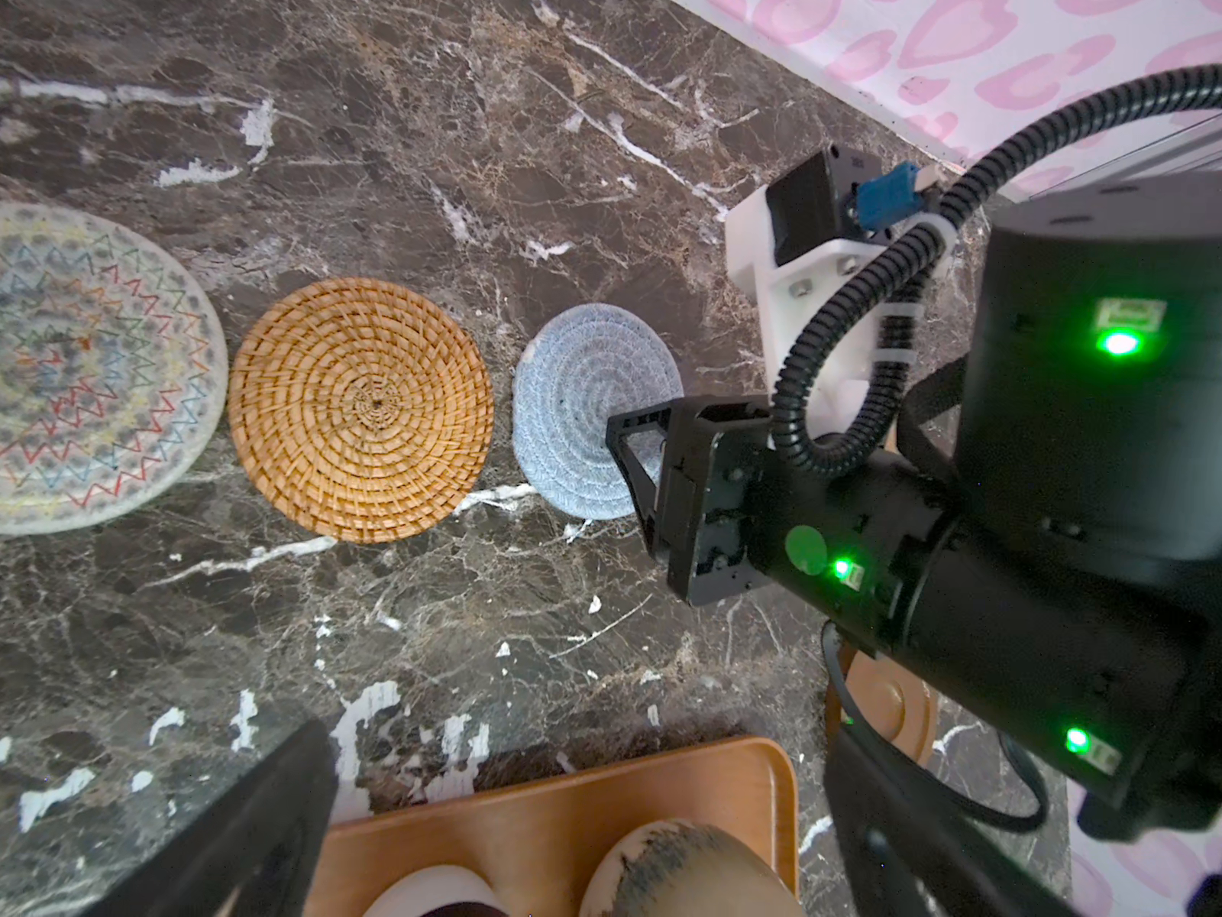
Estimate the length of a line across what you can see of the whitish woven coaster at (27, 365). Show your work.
Physical size: about 10.5 cm
Opposite edges: (45, 205), (45, 533)
Size in the image = 533 - 205 = 328 px
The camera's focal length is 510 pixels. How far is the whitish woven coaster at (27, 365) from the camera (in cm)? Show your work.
Depth = focal length * physical size / size in the image = 510 * 10.5 / 328 = 16.3 cm
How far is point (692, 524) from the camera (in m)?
0.18
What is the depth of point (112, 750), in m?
0.18
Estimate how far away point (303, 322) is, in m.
0.21
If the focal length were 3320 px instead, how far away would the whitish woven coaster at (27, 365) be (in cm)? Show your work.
Depth = focal length * physical size / size in the image = 3320 * 10.5 / 328 = 106.3 cm
